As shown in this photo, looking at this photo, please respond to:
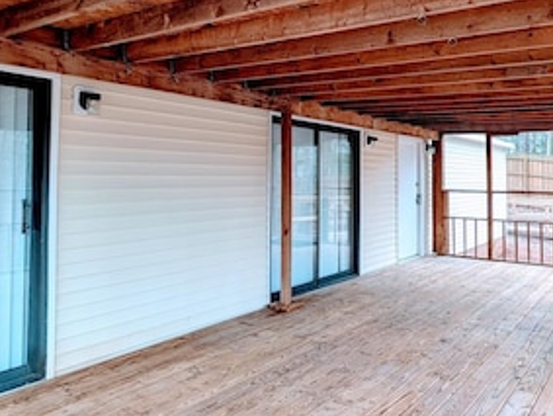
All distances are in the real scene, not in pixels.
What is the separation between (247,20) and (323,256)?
13.5 ft

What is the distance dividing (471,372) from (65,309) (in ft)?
9.98

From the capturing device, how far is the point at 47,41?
3869 millimetres

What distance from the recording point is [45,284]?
13.1ft

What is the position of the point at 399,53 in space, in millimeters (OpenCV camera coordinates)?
(962, -1200, 3962)

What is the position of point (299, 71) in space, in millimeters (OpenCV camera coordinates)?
(219, -1199, 4527)

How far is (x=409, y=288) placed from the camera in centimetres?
688

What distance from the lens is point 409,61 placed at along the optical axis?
3939 mm

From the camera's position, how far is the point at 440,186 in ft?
32.1

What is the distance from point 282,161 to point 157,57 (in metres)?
2.02

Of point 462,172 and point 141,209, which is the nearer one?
point 141,209

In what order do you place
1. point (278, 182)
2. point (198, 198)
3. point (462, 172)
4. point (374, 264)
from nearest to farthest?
point (198, 198)
point (278, 182)
point (374, 264)
point (462, 172)

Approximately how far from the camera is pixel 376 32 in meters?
3.54

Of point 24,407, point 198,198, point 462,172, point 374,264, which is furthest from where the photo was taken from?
point 462,172

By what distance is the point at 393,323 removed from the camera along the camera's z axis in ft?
17.4

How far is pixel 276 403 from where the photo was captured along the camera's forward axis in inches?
140

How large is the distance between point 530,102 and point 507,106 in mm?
425

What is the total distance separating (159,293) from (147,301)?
13 centimetres

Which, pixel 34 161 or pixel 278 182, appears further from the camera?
pixel 278 182

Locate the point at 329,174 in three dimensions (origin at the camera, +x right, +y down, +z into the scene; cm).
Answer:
(74, -47, 711)

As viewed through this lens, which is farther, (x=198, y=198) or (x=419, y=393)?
(x=198, y=198)

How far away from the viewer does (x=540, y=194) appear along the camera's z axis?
28.1 ft

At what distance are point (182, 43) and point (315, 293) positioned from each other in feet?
12.3
